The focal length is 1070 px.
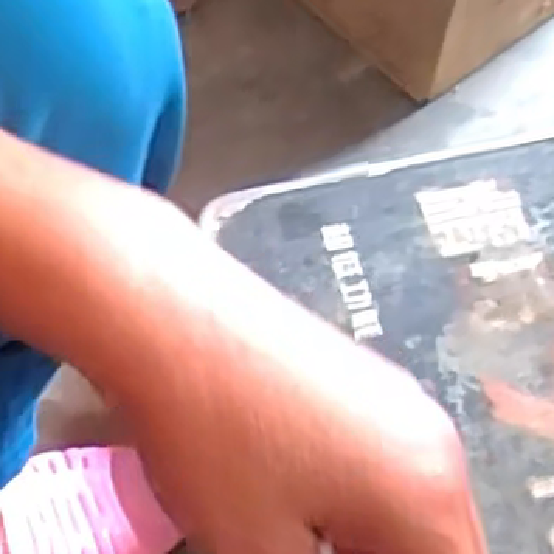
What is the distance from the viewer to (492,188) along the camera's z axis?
2.383ft

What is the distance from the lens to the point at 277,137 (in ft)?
2.866

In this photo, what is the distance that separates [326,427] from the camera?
251 millimetres

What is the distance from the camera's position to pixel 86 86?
0.330 m

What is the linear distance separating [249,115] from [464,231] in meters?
0.248

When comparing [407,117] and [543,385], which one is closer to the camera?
[543,385]

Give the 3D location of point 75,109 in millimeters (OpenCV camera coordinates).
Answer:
(-64, -53, 332)

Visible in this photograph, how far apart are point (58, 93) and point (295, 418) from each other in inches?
5.55

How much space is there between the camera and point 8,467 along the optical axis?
569 mm

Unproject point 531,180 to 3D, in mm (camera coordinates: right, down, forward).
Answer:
(174, -66, 728)

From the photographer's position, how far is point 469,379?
0.668 metres

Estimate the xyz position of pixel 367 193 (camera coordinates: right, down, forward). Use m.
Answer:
(0.061, -0.057, 0.721)

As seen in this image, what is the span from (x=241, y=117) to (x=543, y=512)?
0.406m

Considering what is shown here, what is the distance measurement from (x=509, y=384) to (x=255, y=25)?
396 millimetres

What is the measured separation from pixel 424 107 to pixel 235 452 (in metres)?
0.651

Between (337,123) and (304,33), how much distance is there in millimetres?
85

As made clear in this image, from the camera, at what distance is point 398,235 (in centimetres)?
70.9

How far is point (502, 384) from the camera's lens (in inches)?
26.22

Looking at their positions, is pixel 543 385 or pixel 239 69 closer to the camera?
pixel 543 385

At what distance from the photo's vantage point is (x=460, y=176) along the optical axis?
0.731 metres
